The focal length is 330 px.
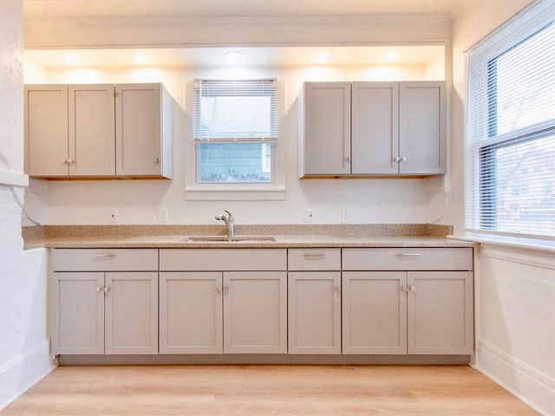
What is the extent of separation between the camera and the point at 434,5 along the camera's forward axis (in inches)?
95.1

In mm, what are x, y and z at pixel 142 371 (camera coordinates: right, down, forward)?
(-912, 1105, 2234)

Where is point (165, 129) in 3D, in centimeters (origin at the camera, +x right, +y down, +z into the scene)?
(-90, -63, 264)

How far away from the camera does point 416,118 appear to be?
8.34 feet

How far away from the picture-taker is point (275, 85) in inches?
113

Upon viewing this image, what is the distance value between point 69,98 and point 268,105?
155 centimetres

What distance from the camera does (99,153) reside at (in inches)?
99.9

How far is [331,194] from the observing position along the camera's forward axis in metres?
2.88

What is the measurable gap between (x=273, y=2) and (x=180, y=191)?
1639 millimetres

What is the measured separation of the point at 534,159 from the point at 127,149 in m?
2.69

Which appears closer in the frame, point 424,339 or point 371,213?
point 424,339

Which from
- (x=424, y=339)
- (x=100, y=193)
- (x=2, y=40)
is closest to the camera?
(x=2, y=40)

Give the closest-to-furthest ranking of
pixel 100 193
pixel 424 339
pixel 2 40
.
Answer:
1. pixel 2 40
2. pixel 424 339
3. pixel 100 193

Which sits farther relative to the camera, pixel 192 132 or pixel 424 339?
pixel 192 132

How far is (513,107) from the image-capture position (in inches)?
79.5

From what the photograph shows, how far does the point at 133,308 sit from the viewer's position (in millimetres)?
2268

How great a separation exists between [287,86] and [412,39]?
103cm

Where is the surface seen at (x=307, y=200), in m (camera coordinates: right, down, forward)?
(0.26, -0.06, 2.88)

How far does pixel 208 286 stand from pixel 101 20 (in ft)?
7.07

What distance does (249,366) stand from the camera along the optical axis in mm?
2295

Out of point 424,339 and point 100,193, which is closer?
point 424,339

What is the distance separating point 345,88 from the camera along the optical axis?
8.28ft

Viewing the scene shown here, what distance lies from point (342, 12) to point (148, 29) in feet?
4.84
